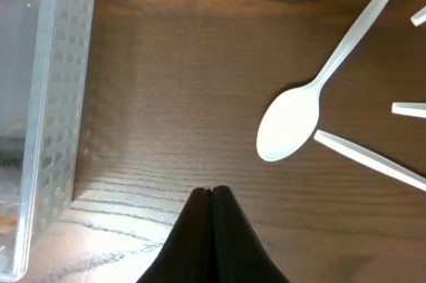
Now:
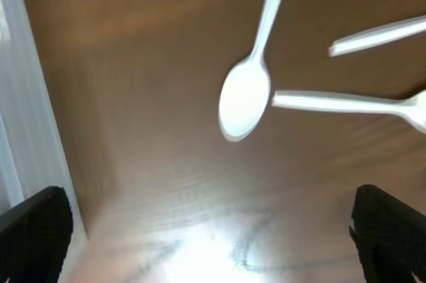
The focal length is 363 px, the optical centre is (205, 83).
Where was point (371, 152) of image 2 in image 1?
[392, 224]
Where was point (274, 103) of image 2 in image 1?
[315, 139]
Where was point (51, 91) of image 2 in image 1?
[93, 39]
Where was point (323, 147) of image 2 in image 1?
[346, 201]
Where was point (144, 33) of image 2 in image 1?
[211, 18]
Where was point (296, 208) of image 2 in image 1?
[295, 252]
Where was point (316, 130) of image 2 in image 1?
[345, 181]
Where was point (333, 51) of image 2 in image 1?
[395, 109]
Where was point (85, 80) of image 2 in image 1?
[132, 41]
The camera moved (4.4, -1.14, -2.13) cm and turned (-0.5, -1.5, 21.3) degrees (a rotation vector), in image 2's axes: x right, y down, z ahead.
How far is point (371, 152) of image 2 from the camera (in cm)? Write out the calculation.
Match in image 1: (392, 224)
Lens distortion: small
Corrected for the turn = (392, 224) rotated by (0.5, 1.5, -21.3) degrees = (442, 142)
Disparity in x = 442 − 371 = 71 px
Pixels from centre = 442 − 205 = 237 px
Depth = (focal length × move right − pixels from centre × move ahead) / disparity = (363 × 4.4 − 237 × (-2.13)) / 71 = (1597.2 − (-504.81)) / 71 = 2102.01 / 71 = 29.6 cm
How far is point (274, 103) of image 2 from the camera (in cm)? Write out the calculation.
Match in image 1: (315, 139)
Lens distortion: small
Corrected for the turn = (315, 139) rotated by (0.5, 1.5, -21.3) degrees = (338, 90)
Disparity in x = 338 − 274 = 64 px
Pixels from centre = 338 − 205 = 133 px
Depth = (focal length × move right − pixels from centre × move ahead) / disparity = (363 × 4.4 − 133 × (-2.13)) / 64 = (1597.2 − (-283.29)) / 64 = 1880.49 / 64 = 29.4 cm
